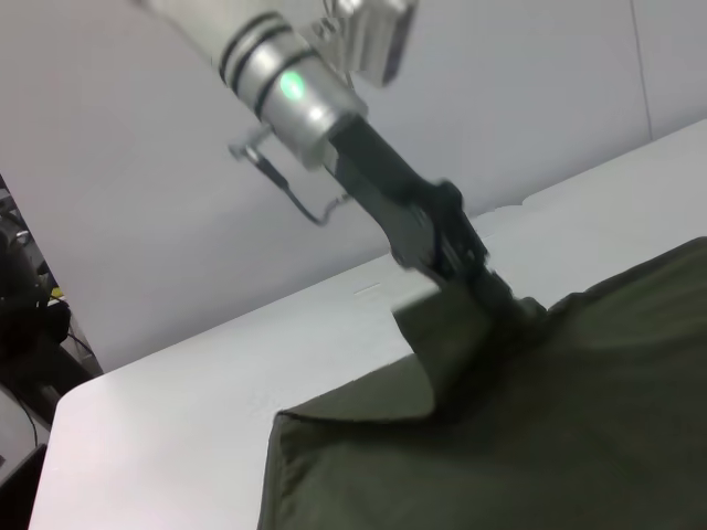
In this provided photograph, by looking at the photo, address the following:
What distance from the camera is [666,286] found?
1.807ft

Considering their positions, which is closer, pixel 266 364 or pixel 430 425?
pixel 430 425

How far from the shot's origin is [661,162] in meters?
0.840

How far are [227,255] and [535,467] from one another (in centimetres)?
53.5

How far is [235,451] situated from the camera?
552 millimetres

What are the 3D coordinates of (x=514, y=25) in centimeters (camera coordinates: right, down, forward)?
(19.0, -29.8, 83.4)

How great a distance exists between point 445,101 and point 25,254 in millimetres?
1169

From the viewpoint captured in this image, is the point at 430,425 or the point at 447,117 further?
the point at 447,117

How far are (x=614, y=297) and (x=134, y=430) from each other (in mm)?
454

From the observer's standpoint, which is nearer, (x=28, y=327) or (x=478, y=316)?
(x=478, y=316)

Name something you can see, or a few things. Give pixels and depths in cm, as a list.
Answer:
- flat shirt [554, 452]: 41.0 cm
- cloth [442, 352]: 50.4 cm

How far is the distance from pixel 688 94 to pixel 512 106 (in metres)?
0.264

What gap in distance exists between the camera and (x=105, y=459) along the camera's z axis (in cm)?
60.6

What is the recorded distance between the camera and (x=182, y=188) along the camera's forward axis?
800mm

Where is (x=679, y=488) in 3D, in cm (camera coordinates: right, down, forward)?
(16.9, 11.7, 35.6)

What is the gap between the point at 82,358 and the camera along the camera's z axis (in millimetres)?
2159

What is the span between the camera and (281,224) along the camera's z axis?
0.846m

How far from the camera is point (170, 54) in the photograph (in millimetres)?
744
